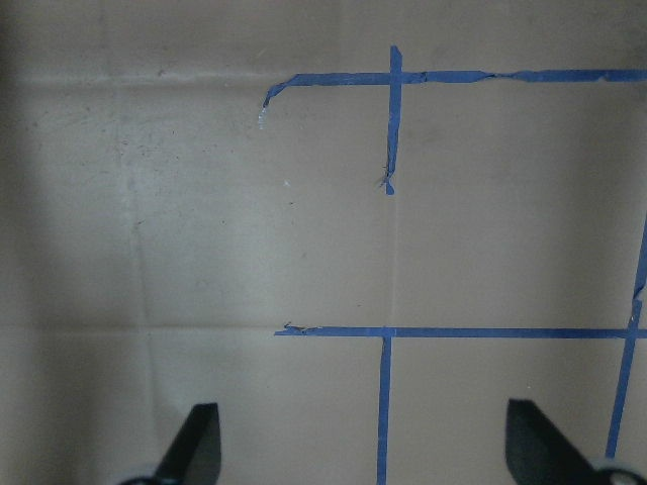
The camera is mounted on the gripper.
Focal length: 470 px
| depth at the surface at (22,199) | 45.1 centimetres. |
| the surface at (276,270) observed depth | 46.0 centimetres. |
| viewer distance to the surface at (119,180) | 44.3 centimetres. |
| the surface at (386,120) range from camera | 42.0 centimetres. |
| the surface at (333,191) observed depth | 43.8 centimetres. |
